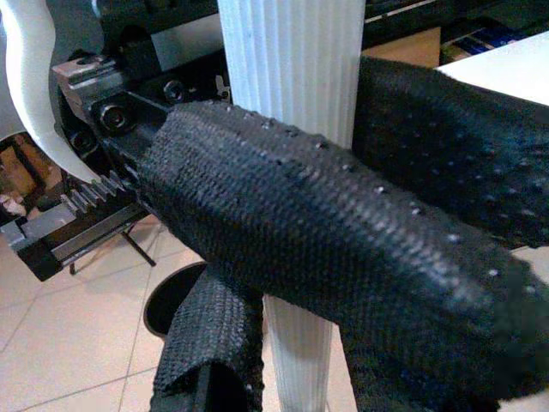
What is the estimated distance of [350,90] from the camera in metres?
0.062

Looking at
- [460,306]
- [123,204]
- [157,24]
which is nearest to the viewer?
[460,306]

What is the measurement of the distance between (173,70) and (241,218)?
0.168 ft

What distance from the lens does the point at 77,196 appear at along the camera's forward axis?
0.102 m

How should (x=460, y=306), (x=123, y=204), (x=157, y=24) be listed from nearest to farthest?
(x=460, y=306), (x=157, y=24), (x=123, y=204)

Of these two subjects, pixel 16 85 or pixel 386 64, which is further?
pixel 16 85

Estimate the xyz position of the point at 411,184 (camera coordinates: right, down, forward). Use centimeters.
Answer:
(2.7, -0.3, 6.7)

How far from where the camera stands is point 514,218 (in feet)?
0.210

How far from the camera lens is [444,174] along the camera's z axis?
2.70 inches

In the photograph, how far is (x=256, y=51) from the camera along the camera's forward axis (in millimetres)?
57

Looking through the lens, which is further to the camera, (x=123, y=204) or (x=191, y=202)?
(x=123, y=204)

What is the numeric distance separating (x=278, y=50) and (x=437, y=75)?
0.032 meters

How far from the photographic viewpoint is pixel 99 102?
7.8cm

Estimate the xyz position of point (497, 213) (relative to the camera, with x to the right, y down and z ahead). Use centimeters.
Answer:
(4.3, 0.2, 6.6)

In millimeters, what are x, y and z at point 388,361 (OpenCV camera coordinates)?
(22, 31, 65)

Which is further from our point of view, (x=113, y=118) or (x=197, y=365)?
(x=113, y=118)

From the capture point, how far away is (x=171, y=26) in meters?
0.079

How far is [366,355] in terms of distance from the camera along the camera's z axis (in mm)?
70

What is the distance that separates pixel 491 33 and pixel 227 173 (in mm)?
1182

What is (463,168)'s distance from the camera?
0.215 ft

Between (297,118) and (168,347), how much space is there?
0.047 metres

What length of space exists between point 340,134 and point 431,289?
0.106 feet

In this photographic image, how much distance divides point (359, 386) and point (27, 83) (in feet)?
0.373
